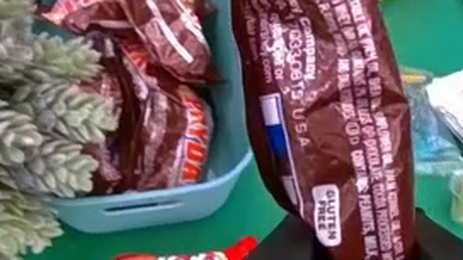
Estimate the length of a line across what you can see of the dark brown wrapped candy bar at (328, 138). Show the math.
Physical size ~ 2.7 cm
Opposite edges: (256, 158), (411, 116)
Size in the image = sqrt((411 - 256)**2 + (158 - 116)**2) = 161 px
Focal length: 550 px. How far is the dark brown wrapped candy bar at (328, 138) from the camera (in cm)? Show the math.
Depth = focal length * physical size / size in the image = 550 * 2.7 / 161 = 9.2 cm
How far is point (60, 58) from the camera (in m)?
0.199
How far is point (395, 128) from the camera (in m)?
0.084
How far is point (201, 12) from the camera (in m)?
0.294
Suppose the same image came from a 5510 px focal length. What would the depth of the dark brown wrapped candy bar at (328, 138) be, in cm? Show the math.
Depth = focal length * physical size / size in the image = 5510 * 2.7 / 161 = 92.4 cm
